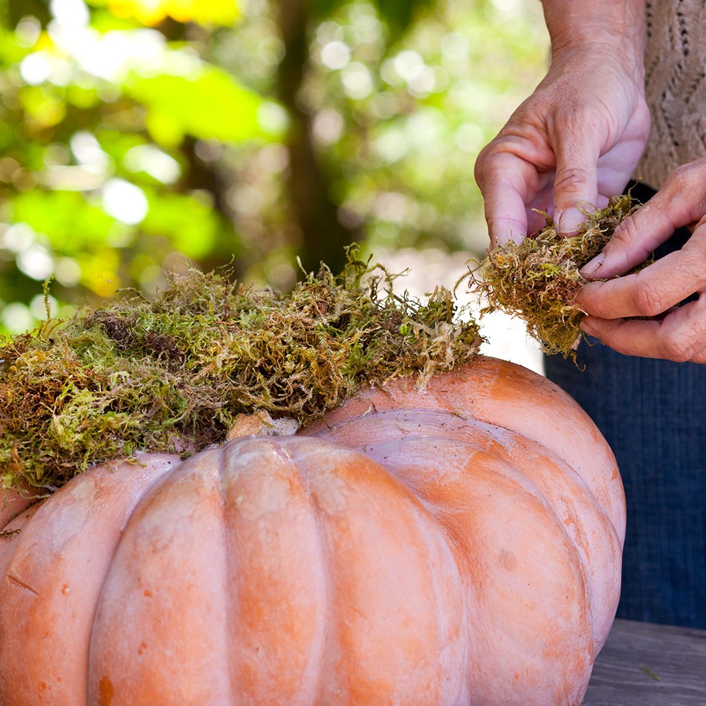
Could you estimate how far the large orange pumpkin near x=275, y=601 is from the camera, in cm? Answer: 72.8 centimeters or so.
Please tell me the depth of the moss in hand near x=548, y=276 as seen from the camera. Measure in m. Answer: 0.831 meters from the camera.
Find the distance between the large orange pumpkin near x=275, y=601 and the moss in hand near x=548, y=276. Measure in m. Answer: Somewhere around 0.243 meters.
